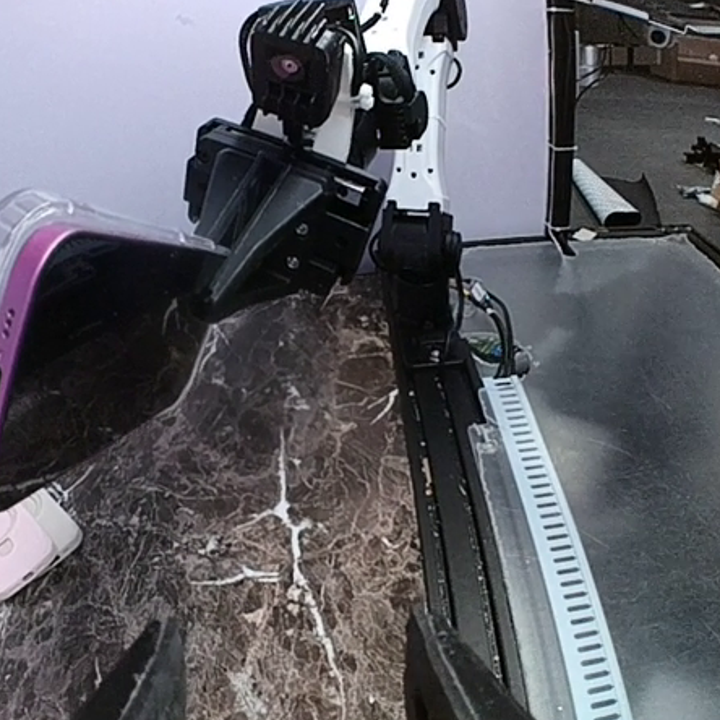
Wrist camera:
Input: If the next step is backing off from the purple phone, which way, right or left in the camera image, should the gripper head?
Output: right
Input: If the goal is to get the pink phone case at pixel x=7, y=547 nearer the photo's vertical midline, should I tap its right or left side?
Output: left
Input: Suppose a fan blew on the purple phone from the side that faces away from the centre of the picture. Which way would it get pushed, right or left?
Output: right
